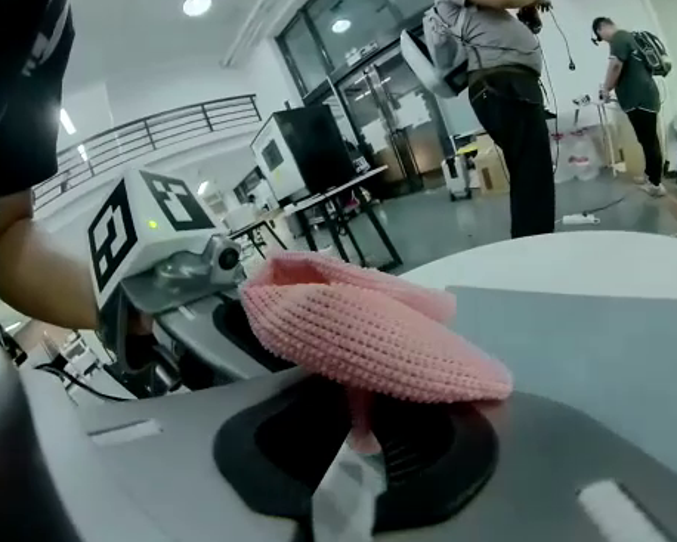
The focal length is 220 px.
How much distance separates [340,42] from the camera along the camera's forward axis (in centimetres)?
284.6

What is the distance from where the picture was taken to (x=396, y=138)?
10.980ft

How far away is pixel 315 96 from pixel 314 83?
0.361 metres

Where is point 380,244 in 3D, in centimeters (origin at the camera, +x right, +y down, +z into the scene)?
(43.8, -27.4, 227.9)

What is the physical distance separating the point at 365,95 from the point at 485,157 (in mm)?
2539

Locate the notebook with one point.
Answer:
(614, 365)

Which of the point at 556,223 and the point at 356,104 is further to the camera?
the point at 356,104

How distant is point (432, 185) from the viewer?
3.458m

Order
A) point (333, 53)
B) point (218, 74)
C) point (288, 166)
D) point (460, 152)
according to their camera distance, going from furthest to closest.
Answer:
1. point (218, 74)
2. point (333, 53)
3. point (460, 152)
4. point (288, 166)

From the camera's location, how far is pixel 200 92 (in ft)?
11.882

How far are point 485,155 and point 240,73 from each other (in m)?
5.780

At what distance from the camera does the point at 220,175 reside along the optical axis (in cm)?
534.4

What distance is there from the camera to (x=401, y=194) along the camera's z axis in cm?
391.4

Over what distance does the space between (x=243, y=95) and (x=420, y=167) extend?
173.14 inches

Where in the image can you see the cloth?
(362, 328)

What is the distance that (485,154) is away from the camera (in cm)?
197.1

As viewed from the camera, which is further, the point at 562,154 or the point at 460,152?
the point at 460,152

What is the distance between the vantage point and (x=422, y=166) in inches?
133.21

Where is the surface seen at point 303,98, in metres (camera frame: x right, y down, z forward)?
(-0.811, -3.590, 3.875)
